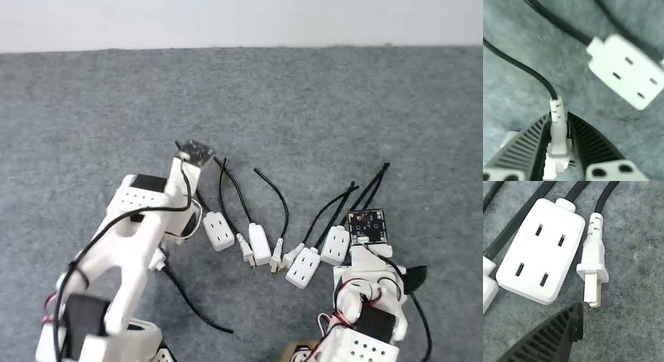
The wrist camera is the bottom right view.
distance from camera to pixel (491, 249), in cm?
I'd say 13.1 centimeters.
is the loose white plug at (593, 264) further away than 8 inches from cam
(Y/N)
N
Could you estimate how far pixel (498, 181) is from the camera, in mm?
About 139 millimeters from the camera.
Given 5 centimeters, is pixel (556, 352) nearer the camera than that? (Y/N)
N
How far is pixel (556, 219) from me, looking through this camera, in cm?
12.4 centimeters.
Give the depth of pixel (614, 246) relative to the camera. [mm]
Looks like 144 millimeters.
